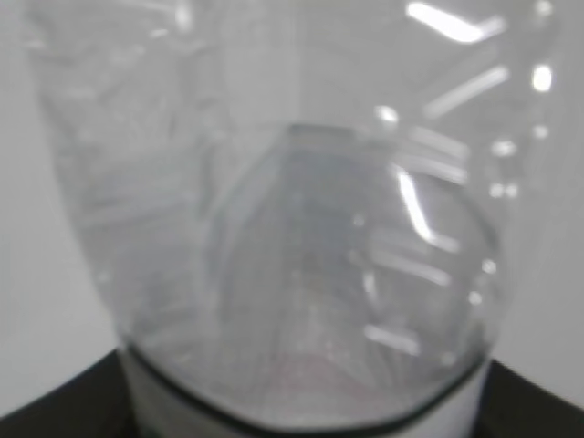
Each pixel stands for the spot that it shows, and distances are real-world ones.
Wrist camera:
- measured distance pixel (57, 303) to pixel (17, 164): 9.0 centimeters.
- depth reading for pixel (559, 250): 33.5 centimeters.
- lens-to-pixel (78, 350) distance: 28.0 centimeters.
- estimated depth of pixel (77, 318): 28.3 centimeters.
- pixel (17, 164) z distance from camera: 28.4 centimeters.
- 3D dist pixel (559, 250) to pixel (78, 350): 34.0 centimeters.
